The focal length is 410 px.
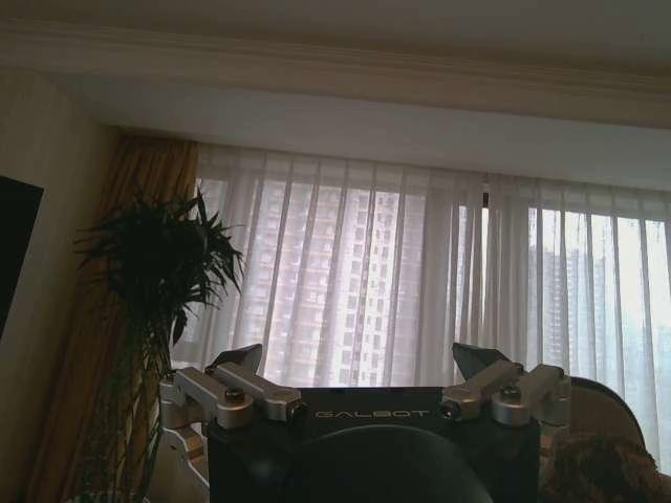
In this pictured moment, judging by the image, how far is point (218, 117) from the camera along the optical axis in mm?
2338

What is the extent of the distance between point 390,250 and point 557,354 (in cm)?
122.6

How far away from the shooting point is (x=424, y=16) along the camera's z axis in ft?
5.668

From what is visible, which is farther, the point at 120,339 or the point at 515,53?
the point at 120,339

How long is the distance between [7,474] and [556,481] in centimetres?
263.8

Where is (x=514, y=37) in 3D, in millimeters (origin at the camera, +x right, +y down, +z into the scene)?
(761, -954, 1784)

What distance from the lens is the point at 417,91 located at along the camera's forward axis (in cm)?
195.2

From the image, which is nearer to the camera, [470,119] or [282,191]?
[470,119]

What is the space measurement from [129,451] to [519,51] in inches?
112.50

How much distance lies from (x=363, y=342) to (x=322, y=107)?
139.6 cm

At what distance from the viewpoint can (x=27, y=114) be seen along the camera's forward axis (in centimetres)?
201.3

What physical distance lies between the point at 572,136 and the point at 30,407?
322.2cm

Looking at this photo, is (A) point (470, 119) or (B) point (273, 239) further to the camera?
(B) point (273, 239)

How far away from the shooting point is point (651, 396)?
2.518 metres

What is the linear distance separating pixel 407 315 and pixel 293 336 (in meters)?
0.730

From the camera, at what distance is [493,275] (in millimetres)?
2703

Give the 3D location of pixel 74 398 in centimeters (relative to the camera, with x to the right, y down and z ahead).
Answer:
(-150.9, 81.2, 234.1)

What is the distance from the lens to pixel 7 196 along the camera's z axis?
1.747 metres

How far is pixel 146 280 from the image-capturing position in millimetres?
1846

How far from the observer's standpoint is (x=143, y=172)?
2.673 meters

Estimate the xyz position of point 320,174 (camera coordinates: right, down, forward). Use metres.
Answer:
(-0.126, -0.564, 2.834)
